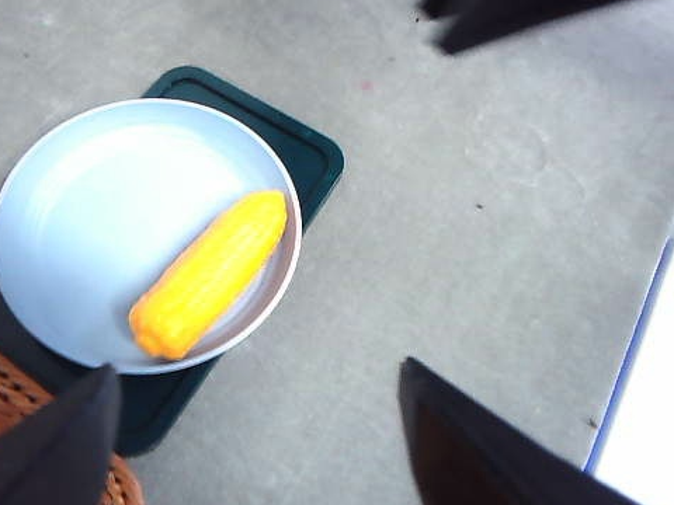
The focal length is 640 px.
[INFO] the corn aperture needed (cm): 5
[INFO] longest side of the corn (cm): 14
